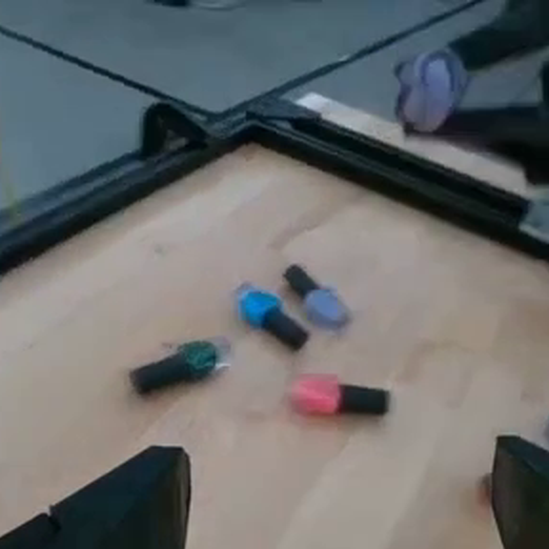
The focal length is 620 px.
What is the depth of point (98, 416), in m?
0.338
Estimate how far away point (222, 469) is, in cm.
32.6
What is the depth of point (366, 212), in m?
0.559
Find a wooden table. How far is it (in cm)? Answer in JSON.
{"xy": [12, 458], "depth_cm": 31.0}
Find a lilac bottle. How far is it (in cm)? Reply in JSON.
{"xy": [429, 86], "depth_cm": 22.7}
